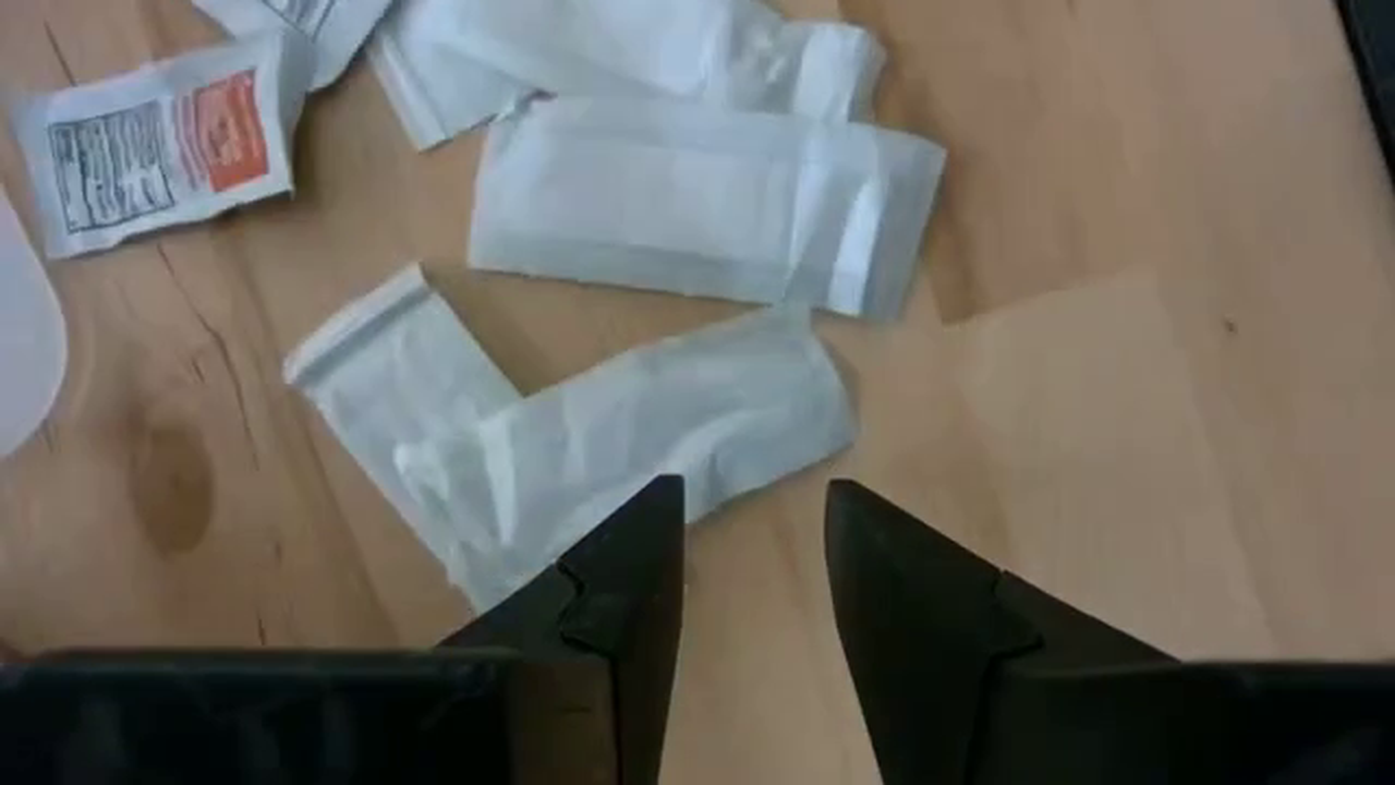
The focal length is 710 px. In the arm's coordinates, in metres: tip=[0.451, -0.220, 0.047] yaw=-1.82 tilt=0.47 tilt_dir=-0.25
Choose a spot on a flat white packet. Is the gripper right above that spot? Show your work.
Flat white packet: pixel (698, 184)
Spot straight below the gripper: (756, 513)
Gap right in the picture ≈ -0.011 m
Gap up in the picture ≈ 0.062 m
Picture right, in the arm's axes = (cos(yaw), sin(yaw)) = (cos(-1.82), sin(-1.82)) = (-0.247, -0.969)
Picture up, in the arm's axes = (-sin(yaw), cos(yaw)) = (0.969, -0.247)
Move = gap right × picture right + gap up × picture up = -0.011 × (-0.247, -0.969) + 0.062 × (0.969, -0.247) = (0.063, -0.005) m
New position = tip + move = (0.451, -0.220) + (0.063, -0.005) = (0.514, -0.225) m
Length of the move = √(0.063² + (-0.005)²) = 0.063 m
Lined up (within 0.02 m)? 0.063 ≥ 0.02, so no
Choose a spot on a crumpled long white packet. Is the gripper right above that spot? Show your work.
Crumpled long white packet: pixel (657, 426)
Spot straight below the gripper: (756, 513)
Gap right in the picture ≈ -0.019 m
Gap up in the picture ≈ 0.017 m
Picture right, in the arm's axes = (cos(yaw), sin(yaw)) = (cos(-1.82), sin(-1.82)) = (-0.247, -0.969)
Picture up, in the arm's axes = (-sin(yaw), cos(yaw)) = (0.969, -0.247)
Move = gap right × picture right + gap up × picture up = -0.019 × (-0.247, -0.969) + 0.017 × (0.969, -0.247) = (0.021, 0.014) m
New position = tip + move = (0.451, -0.220) + (0.021, 0.014) = (0.472, -0.206) m
Length of the move = √(0.021² + 0.014²) = 0.025 m
Lined up (within 0.02 m)? 0.025 ≥ 0.02, so no
